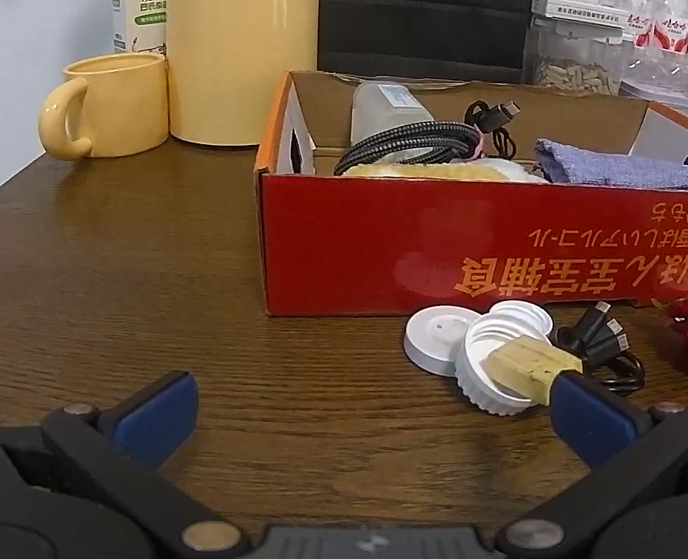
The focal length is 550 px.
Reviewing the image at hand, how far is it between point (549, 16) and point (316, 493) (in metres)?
0.50

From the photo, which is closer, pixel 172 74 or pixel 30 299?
pixel 30 299

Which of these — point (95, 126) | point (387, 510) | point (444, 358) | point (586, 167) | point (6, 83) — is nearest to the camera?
point (387, 510)

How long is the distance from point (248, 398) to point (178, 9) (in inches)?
13.88

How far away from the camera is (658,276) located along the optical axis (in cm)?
25.4

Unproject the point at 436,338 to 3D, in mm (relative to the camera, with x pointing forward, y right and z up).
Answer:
(231, 39, -25)

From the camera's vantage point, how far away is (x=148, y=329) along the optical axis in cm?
24.4

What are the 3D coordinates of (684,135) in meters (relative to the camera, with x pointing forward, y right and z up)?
(0.379, 0.278, 0.114)

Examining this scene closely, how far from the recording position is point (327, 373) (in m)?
0.22

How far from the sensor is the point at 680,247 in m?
0.24

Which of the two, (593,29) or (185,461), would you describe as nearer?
(185,461)

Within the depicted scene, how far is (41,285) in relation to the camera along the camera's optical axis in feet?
0.89

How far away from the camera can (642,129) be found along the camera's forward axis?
437 mm

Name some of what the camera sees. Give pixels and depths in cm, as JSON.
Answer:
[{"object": "purple cloth", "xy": [636, 170], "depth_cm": 29.6}, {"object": "open red cardboard box", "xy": [526, 254], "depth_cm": 24.0}, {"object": "yellow mug", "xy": [111, 114], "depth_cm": 41.9}, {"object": "wooden table", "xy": [81, 300], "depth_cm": 26.0}]

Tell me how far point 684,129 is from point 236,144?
380 millimetres

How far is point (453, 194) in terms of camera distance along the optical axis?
22.1 cm

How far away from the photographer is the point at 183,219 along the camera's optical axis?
1.120ft

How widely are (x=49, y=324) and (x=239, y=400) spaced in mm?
111
